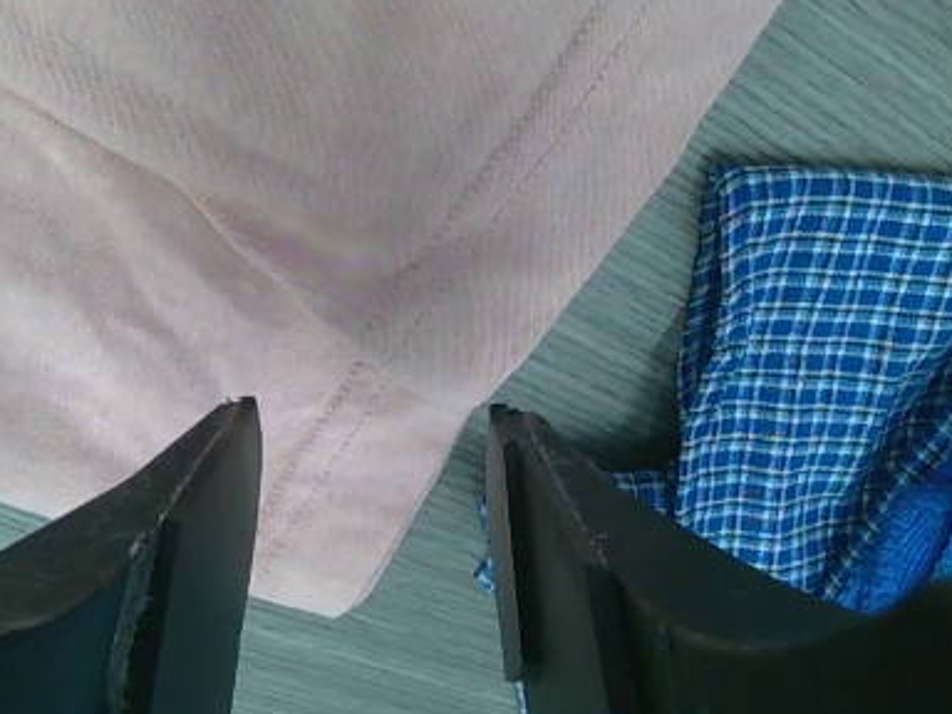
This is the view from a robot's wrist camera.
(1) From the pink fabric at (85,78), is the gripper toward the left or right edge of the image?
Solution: right
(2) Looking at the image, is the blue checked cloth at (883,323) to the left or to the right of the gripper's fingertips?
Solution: right
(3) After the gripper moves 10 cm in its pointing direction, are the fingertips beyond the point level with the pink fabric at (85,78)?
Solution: Yes.
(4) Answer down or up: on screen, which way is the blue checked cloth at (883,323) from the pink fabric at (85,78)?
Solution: down
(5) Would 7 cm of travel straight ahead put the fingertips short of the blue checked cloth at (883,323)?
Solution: No.
